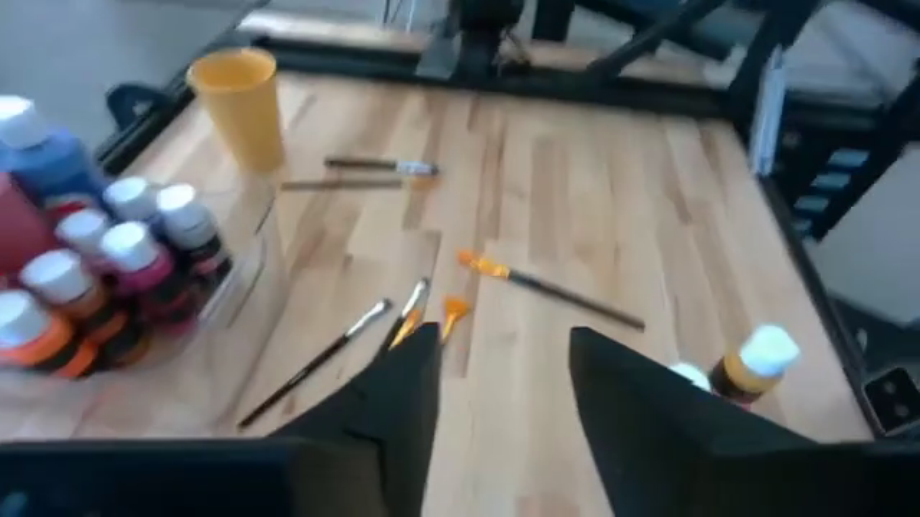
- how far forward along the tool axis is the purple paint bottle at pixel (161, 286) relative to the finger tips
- 8.6 in
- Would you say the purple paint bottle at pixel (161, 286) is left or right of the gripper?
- left
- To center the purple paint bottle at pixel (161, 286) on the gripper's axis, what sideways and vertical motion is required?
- left by 9.3 in, then down by 3.0 in
